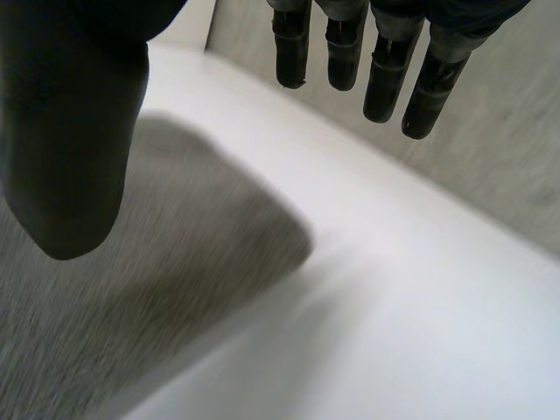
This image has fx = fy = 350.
the spot at pixel (482, 181) distance from viewpoint = 21.9 inches.
the spot at pixel (218, 86) distance from lens = 26.9 inches.
distance the spot at pixel (410, 201) to the spot at pixel (482, 181) = 5.1 inches.
